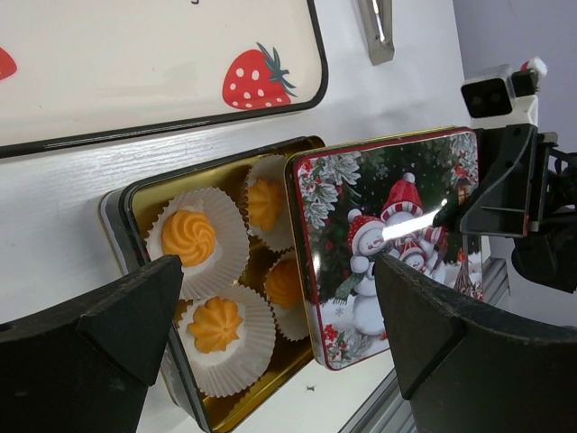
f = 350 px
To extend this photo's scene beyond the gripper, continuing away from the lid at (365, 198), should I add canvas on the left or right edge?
left
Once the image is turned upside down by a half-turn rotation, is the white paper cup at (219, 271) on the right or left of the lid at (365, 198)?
right
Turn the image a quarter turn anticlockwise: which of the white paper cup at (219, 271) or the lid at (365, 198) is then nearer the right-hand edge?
the white paper cup
